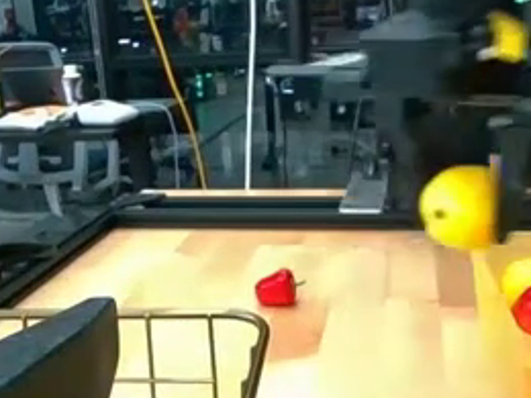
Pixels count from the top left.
[request] Of the two sideways gaps around the lemon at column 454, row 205, is the gap to the left border the larger one?
[reply] yes
[request] After mirroring the image top-to-bottom, is the lemon on the left or right side?
[reply] right
